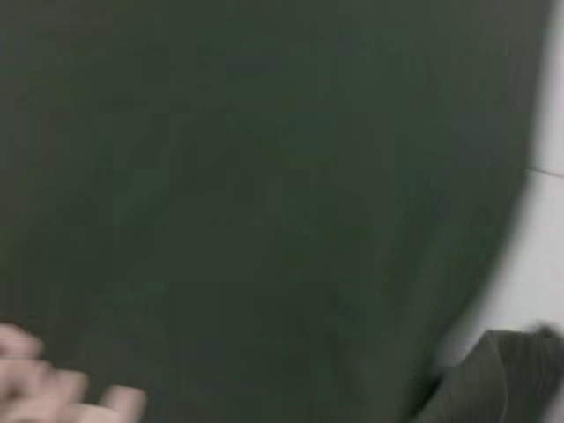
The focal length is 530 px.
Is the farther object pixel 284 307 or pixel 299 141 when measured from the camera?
pixel 299 141

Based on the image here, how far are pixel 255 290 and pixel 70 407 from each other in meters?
0.118

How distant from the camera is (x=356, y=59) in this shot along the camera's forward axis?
441 millimetres

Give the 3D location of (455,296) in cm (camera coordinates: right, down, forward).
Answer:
(9.8, 4.8, 31.2)

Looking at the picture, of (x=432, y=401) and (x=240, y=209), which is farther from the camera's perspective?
(x=240, y=209)

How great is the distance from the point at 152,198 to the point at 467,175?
216 millimetres

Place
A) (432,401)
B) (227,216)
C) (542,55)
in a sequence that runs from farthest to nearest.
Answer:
(542,55)
(227,216)
(432,401)

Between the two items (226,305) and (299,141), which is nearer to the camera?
(226,305)

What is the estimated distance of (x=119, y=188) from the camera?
14.99 inches

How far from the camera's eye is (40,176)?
15.48 inches

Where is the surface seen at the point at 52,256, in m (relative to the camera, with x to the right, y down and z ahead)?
(-0.153, 0.028, 0.352)

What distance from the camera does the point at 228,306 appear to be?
32.0 centimetres

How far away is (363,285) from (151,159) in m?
0.184

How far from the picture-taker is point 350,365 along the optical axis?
29.3 cm

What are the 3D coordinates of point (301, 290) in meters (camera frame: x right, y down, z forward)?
(0.009, 0.047, 0.323)

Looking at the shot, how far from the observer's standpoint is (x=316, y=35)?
0.464 metres

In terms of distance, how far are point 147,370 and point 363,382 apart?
0.393ft

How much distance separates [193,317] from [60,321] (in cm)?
8.1

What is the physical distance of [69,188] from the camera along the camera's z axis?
1.262ft

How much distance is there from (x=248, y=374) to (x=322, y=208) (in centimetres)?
12.0

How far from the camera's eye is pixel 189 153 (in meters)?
0.395

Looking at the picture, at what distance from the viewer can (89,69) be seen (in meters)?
0.460

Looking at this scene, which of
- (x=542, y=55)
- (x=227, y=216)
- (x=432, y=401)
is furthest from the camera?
(x=542, y=55)
